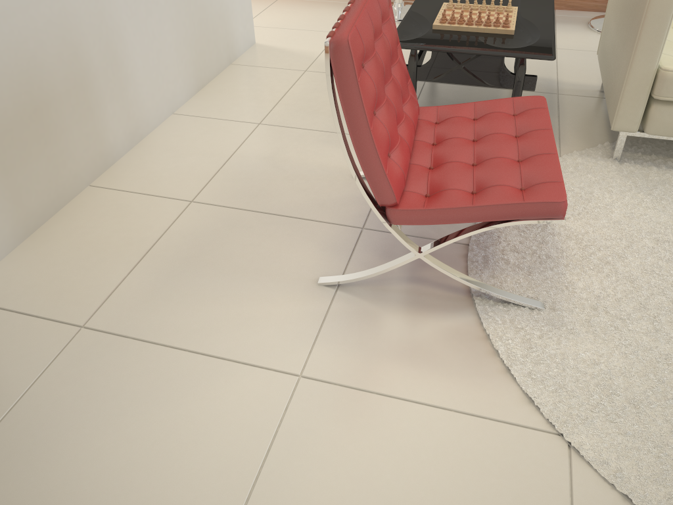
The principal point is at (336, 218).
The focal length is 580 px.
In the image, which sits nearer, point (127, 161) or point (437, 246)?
point (437, 246)

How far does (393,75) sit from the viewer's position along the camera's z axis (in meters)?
1.88

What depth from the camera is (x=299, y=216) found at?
2.20 metres

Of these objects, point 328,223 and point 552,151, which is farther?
point 328,223

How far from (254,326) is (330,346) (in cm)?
24

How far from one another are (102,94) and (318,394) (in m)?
1.60

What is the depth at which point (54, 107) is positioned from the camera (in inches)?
85.3

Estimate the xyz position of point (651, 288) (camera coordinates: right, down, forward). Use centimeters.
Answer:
(99, 22, 183)

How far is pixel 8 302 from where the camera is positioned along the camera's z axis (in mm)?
1858

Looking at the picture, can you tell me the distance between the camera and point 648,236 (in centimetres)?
205

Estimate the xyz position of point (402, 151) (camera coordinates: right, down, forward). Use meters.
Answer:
(0.20, -0.20, 1.74)

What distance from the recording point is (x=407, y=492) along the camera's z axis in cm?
132

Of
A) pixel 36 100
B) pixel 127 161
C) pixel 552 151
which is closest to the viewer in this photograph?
pixel 552 151

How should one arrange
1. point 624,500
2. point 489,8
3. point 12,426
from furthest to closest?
1. point 489,8
2. point 12,426
3. point 624,500

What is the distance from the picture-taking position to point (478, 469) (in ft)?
4.47

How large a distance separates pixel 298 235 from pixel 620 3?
1.80 meters

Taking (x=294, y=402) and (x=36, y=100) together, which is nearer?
(x=294, y=402)

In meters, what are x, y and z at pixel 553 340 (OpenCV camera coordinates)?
(0.62, 0.35, 1.66)

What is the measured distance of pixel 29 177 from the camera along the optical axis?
82.7 inches

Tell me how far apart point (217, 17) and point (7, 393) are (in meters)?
2.34

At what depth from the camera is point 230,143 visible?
106 inches

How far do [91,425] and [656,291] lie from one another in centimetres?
169

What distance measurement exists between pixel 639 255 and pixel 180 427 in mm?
1553
